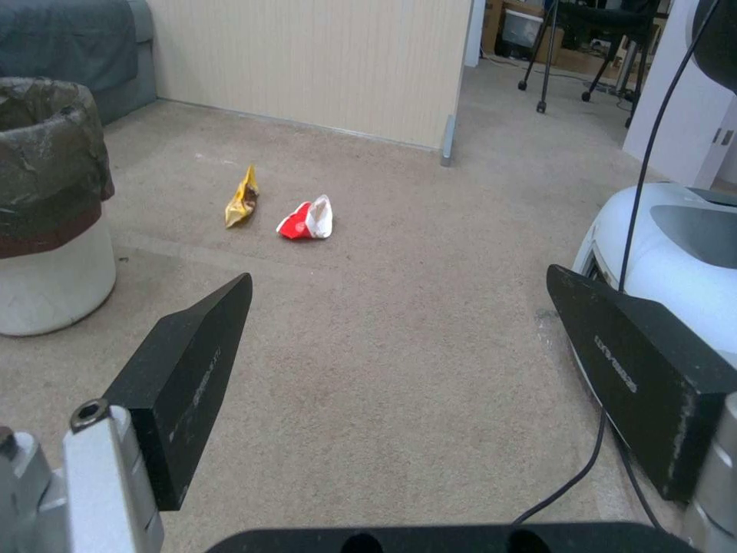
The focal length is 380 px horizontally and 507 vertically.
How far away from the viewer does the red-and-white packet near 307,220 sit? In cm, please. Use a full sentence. The red-and-white packet near 307,220 is at a depth of 92.2 cm.
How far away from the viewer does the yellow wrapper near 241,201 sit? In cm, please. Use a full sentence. The yellow wrapper near 241,201 is at a depth of 97.8 cm.
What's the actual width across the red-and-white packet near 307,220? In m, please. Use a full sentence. The physical width of the red-and-white packet near 307,220 comes out to 0.117 m.
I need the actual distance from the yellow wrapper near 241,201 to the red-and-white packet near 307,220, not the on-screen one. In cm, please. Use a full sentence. Going straight from the yellow wrapper near 241,201 to the red-and-white packet near 307,220 covers 19.7 cm.
